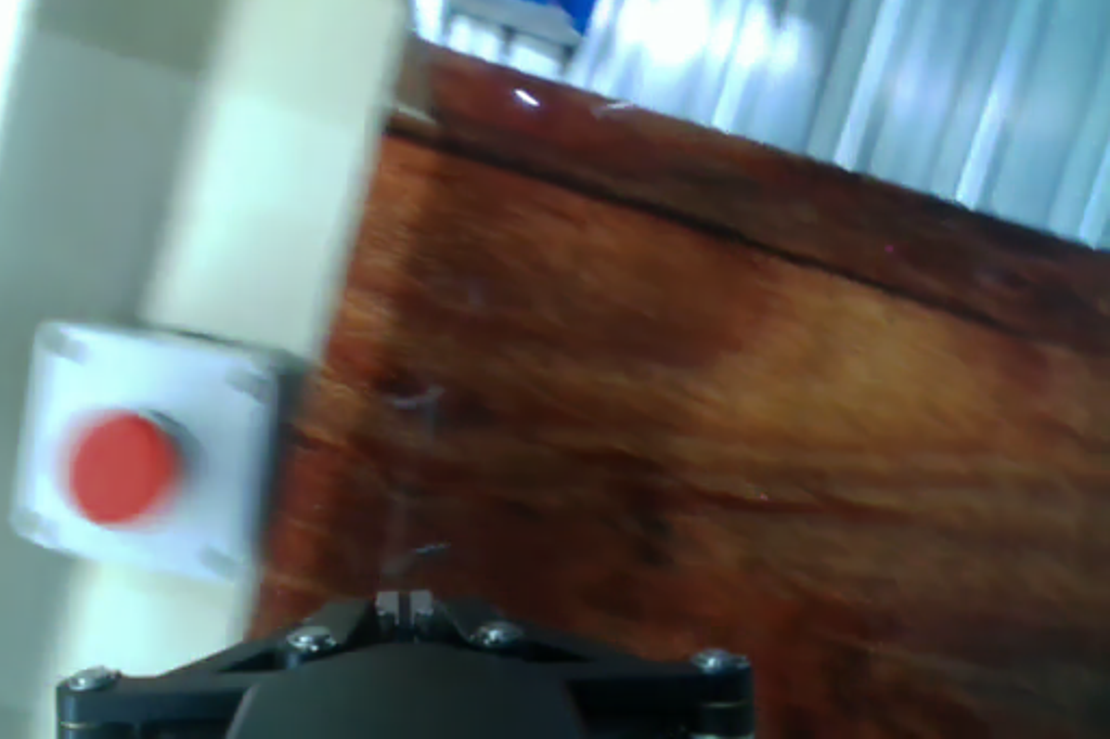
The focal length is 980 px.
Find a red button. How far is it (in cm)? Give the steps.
Pixel: (124, 460)
Endpoints: (80, 508), (159, 428)
Span in pixels = √((159 − 80)² + (508 − 428)²) = 112 px
True span ≈ 3.2 cm
Distance from the camera = focal length × true span / span in pixels = 980 × 3.2 / 112 = 28.0 cm
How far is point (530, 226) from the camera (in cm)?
62.7
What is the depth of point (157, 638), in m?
0.383
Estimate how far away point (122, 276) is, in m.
0.376
